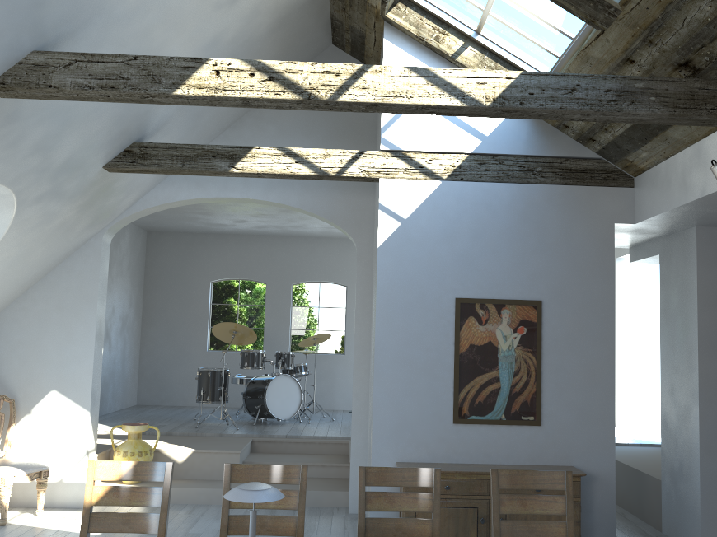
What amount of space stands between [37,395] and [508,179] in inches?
197

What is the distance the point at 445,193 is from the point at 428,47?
4.23 feet

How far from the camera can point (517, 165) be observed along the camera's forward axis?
6284mm

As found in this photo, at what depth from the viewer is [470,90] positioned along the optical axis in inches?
170

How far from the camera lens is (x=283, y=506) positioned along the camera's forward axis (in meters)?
4.05

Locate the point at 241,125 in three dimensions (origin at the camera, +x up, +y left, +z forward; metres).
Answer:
(1.48, 1.21, 7.58)

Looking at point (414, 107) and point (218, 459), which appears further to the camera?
point (218, 459)

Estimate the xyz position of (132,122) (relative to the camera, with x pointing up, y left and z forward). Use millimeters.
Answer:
(1179, 1821, 5945)

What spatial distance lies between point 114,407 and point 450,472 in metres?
7.16

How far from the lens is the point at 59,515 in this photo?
272 inches

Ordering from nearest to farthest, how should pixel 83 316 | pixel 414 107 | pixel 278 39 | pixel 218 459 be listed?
pixel 414 107 < pixel 278 39 < pixel 83 316 < pixel 218 459

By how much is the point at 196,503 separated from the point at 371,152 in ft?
13.1

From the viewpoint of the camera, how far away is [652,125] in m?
5.29

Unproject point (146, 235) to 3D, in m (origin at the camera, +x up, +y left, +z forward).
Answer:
(0.56, 3.63, 12.63)

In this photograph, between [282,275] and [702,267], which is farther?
[282,275]

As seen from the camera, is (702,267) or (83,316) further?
(83,316)

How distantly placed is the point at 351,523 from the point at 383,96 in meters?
4.24

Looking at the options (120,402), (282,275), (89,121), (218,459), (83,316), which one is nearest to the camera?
(89,121)

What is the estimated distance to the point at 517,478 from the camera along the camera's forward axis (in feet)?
13.5

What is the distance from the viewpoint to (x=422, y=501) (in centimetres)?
406

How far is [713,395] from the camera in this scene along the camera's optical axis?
6096mm

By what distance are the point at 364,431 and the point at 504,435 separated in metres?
1.71

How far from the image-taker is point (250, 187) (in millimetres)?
7520
